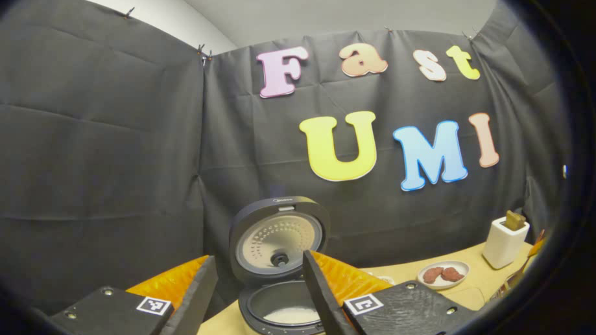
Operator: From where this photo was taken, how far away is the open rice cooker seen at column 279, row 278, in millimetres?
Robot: Estimated at 436 millimetres.
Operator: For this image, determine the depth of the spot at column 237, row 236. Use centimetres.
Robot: Approximately 39.1 centimetres.
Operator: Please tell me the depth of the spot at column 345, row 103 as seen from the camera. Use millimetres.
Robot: 961 millimetres or so.
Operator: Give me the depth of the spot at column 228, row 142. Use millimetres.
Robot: 1029 millimetres, roughly.
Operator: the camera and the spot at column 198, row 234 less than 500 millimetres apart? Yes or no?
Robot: No.
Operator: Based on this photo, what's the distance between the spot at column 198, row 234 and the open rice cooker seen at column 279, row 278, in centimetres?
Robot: About 68.4 centimetres.
